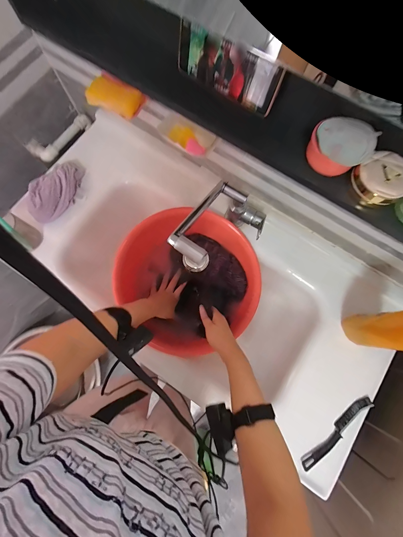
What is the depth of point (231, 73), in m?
0.35
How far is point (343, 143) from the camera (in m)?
0.30
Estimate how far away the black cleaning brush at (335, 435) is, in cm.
52.9
